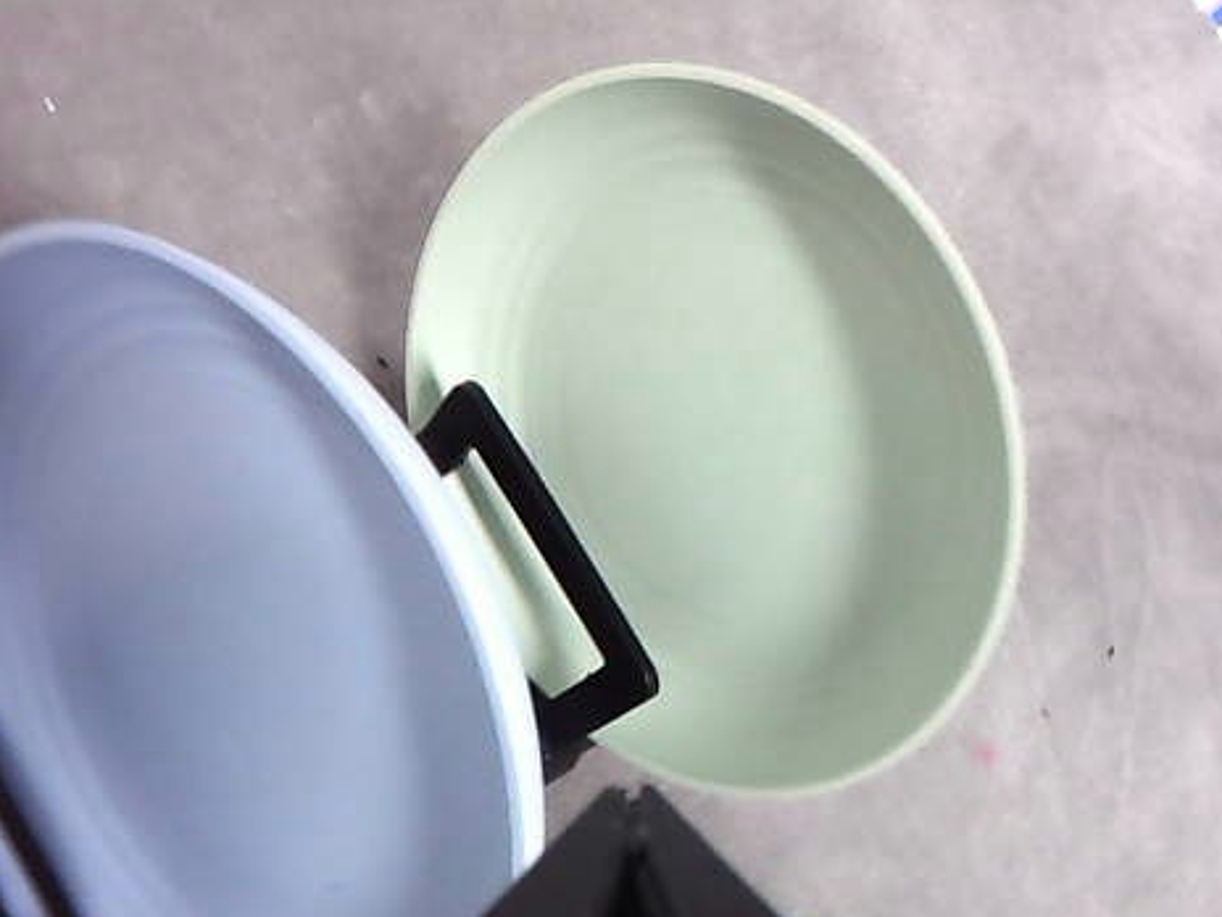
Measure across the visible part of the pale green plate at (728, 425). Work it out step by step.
Actual size ≈ 19.1 cm
Opposite edges: (543, 95), (919, 740)
Size in pixels = √((919 − 543)² + (740 − 95)²) = 747 px
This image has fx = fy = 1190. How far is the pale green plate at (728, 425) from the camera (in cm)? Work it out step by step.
Distance = focal length × actual size ÷ size in pixels = 1190 × 19.1 ÷ 747 = 30.4 cm
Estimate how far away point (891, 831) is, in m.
0.44
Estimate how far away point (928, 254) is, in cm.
27.3
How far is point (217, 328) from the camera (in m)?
0.24
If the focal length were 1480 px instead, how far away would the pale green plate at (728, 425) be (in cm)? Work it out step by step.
Distance = focal length × actual size ÷ size in pixels = 1480 × 19.1 ÷ 747 = 37.8 cm
